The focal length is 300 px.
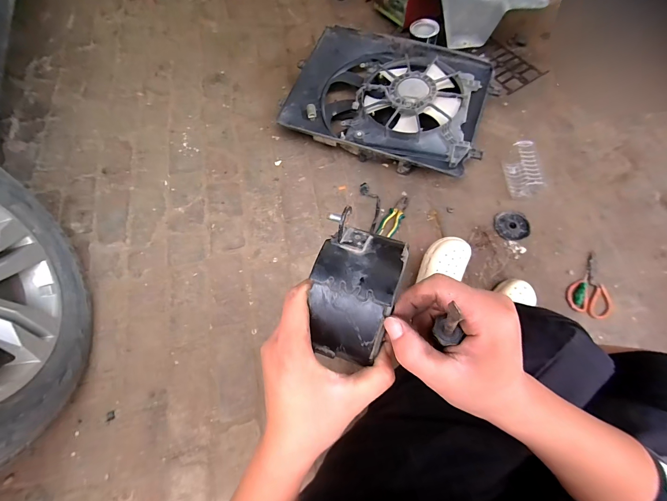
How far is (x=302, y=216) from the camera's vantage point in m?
0.951

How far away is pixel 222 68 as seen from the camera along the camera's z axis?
3.972ft

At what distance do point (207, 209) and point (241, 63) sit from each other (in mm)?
658

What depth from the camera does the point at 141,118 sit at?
112.2 centimetres

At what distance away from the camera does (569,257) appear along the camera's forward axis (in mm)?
869

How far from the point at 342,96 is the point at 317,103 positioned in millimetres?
148

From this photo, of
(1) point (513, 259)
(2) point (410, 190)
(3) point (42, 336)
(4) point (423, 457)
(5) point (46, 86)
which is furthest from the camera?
(5) point (46, 86)

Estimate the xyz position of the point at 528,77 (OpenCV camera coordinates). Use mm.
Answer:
(733, -650, 1143)

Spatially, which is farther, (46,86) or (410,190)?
(46,86)

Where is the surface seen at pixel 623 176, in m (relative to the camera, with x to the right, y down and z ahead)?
(0.908, -0.230, 0.954)

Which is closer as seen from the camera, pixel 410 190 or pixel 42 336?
pixel 42 336

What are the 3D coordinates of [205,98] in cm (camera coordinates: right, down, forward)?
(-48.9, -58.0, 116.1)

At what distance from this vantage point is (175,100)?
3.778ft

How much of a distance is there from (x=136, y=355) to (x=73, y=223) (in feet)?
1.622

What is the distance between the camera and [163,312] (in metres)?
0.854

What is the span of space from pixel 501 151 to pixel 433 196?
0.961 feet

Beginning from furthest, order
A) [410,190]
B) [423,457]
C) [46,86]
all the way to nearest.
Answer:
[46,86]
[410,190]
[423,457]

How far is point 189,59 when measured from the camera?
4.048 feet

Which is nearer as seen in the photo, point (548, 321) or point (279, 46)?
point (548, 321)

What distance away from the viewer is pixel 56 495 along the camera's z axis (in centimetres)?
69.8

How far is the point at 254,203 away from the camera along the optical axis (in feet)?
3.236

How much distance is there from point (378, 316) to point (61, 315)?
2.934 feet

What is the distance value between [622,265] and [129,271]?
4.694 feet
